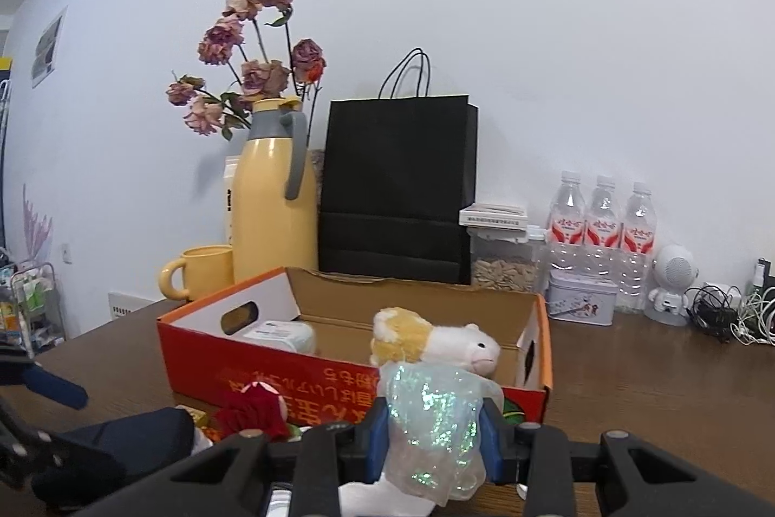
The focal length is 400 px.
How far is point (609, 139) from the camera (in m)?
0.616
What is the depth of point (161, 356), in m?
0.390
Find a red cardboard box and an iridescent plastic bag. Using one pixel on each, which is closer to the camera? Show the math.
Red cardboard box: pixel (209, 355), depth ≈ 29.1 cm
Iridescent plastic bag: pixel (434, 401), depth ≈ 13.2 cm
Depths: 13.2 < 29.1
Closer to the camera: iridescent plastic bag
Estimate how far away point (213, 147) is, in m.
0.823
